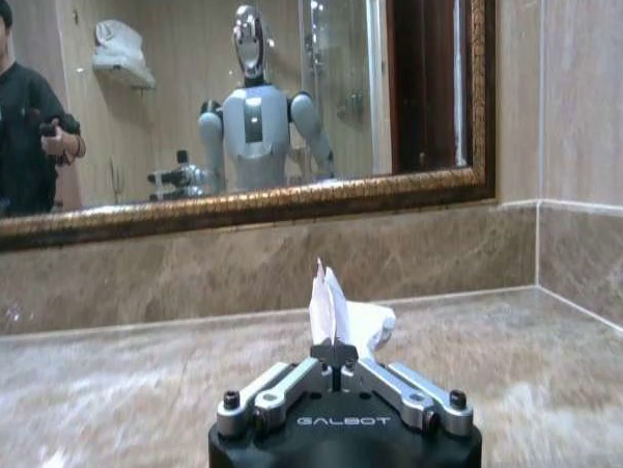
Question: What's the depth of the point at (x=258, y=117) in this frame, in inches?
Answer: about 53.6 inches

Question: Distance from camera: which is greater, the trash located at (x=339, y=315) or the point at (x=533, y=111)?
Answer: the point at (x=533, y=111)

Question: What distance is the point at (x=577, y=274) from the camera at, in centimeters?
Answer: about 50.5 centimeters

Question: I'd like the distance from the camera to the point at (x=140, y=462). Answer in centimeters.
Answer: about 32.6 centimeters

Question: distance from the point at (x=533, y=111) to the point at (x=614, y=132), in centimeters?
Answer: about 15.7 centimeters

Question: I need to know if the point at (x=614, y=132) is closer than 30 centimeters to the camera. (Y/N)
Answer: N

